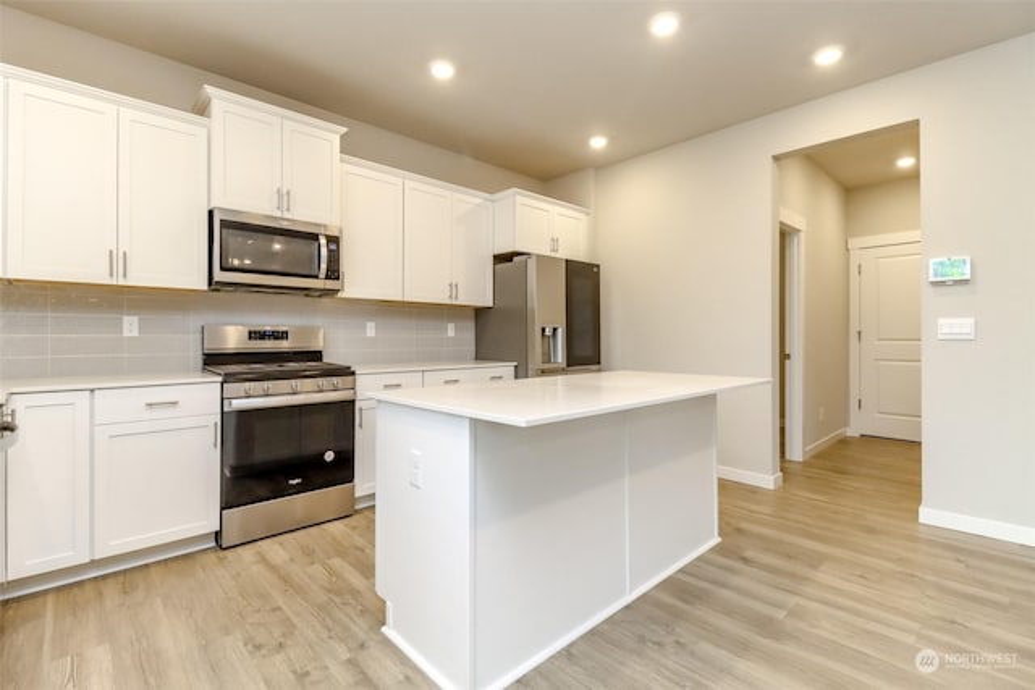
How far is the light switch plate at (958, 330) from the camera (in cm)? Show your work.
Edge pixels: (936, 328), (975, 328)
Real span ≈ 22.0 cm
Span in pixels = 975 - 936 = 39 px
Focal length ≈ 500 px
Distance = focal length × real span / span in pixels = 500 × 22.0 / 39 = 282.1 cm
